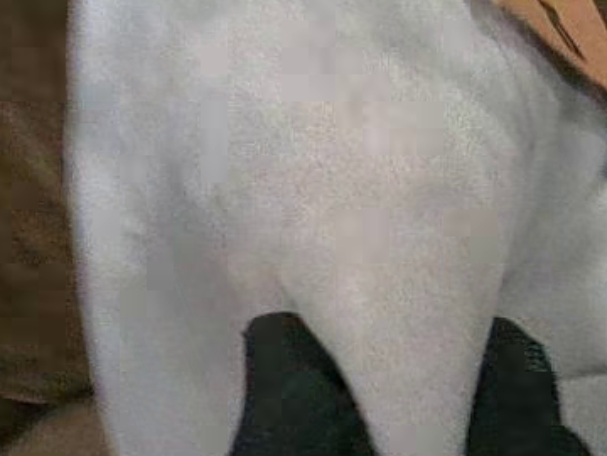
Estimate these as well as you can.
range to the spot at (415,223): 7.3 cm
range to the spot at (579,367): 10.6 cm
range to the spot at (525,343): 6.8 cm
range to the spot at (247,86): 10.0 cm
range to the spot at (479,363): 6.5 cm
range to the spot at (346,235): 7.3 cm
